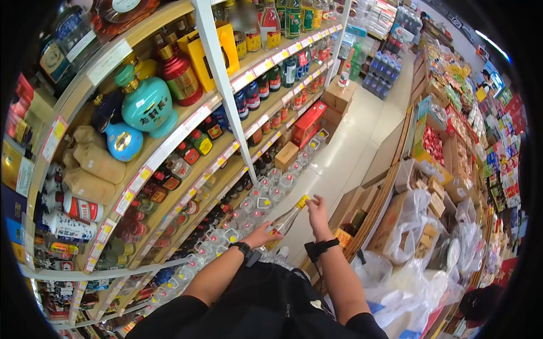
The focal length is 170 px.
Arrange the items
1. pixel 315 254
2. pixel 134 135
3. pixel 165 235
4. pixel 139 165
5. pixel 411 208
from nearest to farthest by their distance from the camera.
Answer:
pixel 134 135, pixel 139 165, pixel 315 254, pixel 411 208, pixel 165 235

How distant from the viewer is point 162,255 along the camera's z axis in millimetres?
823

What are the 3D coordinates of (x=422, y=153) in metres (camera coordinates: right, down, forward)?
(0.848, -0.103, 0.658)

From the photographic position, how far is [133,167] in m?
0.394

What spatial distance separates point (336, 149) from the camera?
2913mm

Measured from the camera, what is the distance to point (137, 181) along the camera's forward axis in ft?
1.272

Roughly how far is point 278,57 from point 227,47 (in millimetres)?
228

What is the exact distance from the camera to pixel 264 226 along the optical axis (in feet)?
2.043

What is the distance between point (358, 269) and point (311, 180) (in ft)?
3.994

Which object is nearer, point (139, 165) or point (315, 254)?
point (139, 165)

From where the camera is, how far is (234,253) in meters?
0.493

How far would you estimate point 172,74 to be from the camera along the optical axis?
32.6 centimetres

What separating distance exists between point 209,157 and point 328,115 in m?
1.132

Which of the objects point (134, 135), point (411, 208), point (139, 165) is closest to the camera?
point (134, 135)

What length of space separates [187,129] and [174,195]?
1.155ft

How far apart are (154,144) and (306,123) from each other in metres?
1.078

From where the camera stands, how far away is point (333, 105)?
1248 mm

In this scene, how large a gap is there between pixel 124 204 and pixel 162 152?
20.2 centimetres

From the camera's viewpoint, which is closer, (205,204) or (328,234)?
(328,234)

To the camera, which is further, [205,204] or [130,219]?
[205,204]

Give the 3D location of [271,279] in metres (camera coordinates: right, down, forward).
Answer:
(0.012, 0.292, 0.403)

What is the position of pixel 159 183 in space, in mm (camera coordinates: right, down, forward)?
(-431, 46, 594)

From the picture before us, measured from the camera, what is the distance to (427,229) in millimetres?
604
